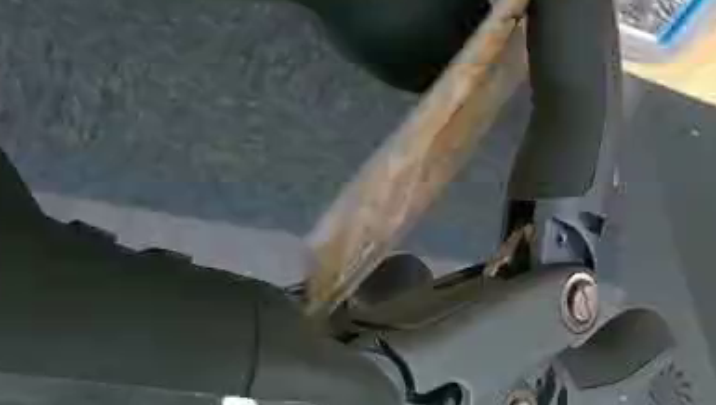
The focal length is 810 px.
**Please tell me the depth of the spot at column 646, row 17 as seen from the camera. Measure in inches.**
approx. 6.3 in

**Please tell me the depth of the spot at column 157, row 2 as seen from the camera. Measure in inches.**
approx. 47.0 in

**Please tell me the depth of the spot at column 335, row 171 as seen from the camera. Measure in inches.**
approx. 60.5 in

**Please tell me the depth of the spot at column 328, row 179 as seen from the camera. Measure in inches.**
approx. 61.1 in

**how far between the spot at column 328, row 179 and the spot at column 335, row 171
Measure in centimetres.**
approx. 2.5 cm

